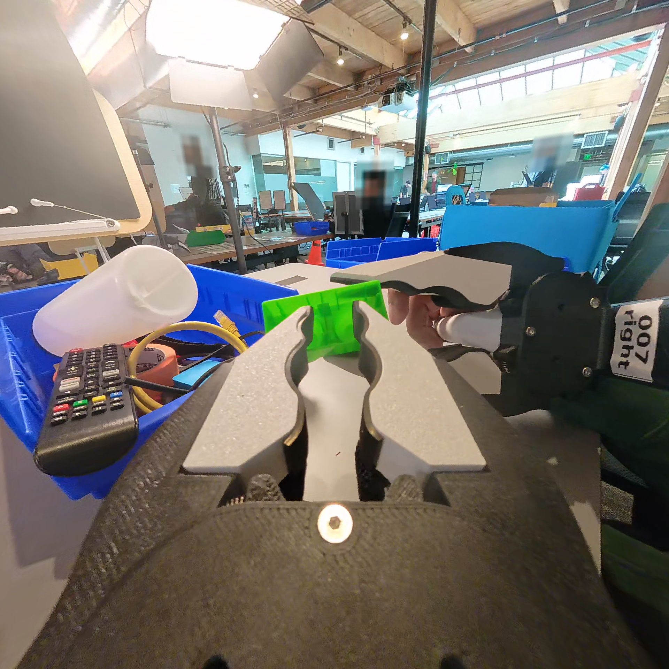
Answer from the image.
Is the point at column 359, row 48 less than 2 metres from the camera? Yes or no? No.
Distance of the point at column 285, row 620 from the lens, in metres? Somewhere near 0.040 metres.
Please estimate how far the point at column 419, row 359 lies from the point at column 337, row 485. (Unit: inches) It comes to 5.7 inches.
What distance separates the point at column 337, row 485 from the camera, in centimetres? It's about 19.9 centimetres away.
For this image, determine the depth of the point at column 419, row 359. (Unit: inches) Looks like 3.7 inches.
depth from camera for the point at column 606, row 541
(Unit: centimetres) Somewhere near 21.6 centimetres.
